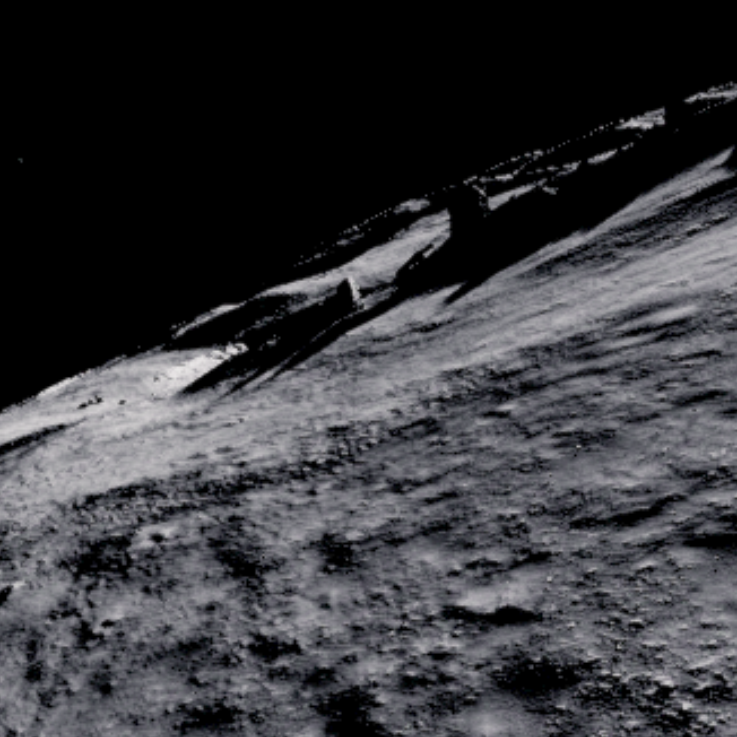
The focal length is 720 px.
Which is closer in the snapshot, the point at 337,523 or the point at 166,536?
the point at 337,523

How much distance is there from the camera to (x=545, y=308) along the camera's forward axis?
23.7m

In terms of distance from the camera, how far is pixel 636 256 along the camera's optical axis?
24939 millimetres

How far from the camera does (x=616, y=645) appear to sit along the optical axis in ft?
21.3

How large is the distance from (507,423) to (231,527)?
6130mm

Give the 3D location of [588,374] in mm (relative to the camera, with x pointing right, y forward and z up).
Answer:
(4221, 14275, -145)

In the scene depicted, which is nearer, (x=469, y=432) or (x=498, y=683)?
(x=498, y=683)

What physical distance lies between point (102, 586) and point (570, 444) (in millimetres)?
10213

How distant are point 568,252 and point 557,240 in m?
6.70

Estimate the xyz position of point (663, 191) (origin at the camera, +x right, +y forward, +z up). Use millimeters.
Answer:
(14350, 36685, 8611)

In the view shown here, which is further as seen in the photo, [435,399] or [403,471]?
[435,399]

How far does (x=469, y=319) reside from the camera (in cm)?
2840

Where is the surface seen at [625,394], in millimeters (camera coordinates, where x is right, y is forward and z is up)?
(4226, 12285, -463)

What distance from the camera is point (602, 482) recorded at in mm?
9567

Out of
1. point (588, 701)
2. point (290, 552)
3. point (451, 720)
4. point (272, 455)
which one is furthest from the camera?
point (272, 455)

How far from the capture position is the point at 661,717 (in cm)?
553

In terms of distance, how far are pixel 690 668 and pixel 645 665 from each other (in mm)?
369

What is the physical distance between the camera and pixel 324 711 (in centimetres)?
760

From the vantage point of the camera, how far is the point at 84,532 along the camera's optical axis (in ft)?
65.0

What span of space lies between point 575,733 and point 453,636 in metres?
2.16

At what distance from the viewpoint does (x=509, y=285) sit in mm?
32144

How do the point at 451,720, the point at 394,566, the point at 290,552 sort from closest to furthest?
the point at 451,720, the point at 394,566, the point at 290,552

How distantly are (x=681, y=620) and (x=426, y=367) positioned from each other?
16925 millimetres
